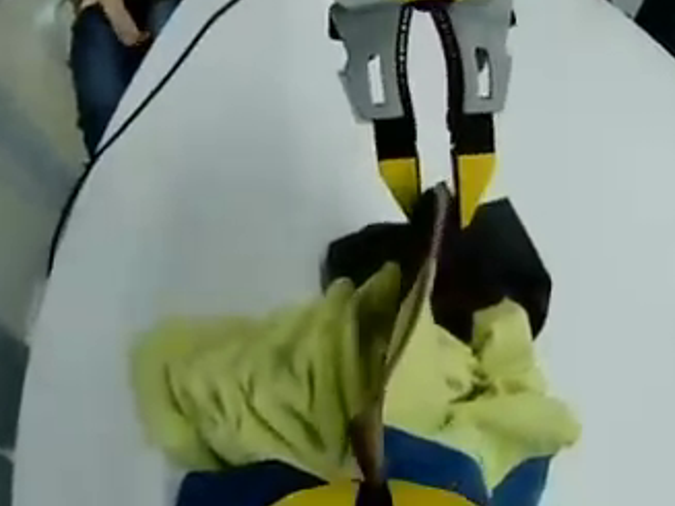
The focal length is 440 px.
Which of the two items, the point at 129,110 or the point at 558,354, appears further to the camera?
the point at 129,110

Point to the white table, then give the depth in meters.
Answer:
(653, 209), 0.402 meters

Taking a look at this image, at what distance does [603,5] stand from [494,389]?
139.5cm

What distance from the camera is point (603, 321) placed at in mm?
301

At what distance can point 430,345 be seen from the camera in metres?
0.224

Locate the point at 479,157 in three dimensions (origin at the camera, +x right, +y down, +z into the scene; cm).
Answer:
(7.3, -5.1, 21.6)

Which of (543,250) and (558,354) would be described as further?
(543,250)

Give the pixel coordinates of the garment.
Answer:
(281, 385)

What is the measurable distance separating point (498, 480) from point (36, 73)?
52.59 inches

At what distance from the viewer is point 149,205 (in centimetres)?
32.9

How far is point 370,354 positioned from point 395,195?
0.280ft

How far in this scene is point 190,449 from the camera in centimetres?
21.1

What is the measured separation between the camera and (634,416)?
251 millimetres

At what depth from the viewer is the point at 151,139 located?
37.9 cm

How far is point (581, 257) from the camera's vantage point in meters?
0.340

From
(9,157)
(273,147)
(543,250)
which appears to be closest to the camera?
(543,250)

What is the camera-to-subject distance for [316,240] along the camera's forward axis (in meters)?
0.321

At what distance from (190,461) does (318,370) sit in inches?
3.72

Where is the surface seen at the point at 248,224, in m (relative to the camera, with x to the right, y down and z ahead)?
(-0.067, -0.022, 0.325)
